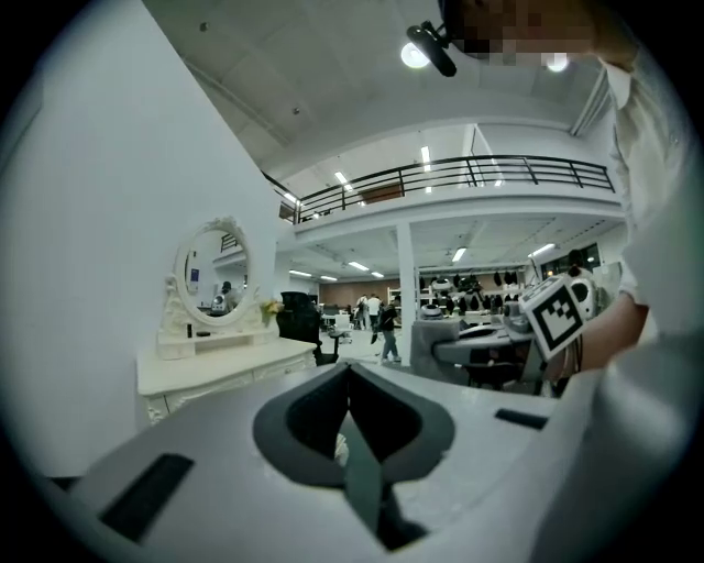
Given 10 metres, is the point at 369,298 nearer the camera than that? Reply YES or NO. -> YES
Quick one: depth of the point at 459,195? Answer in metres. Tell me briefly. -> The camera is 2.23 metres from the point at 459,195.
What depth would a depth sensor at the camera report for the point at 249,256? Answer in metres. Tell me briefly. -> 1.11 metres from the camera.
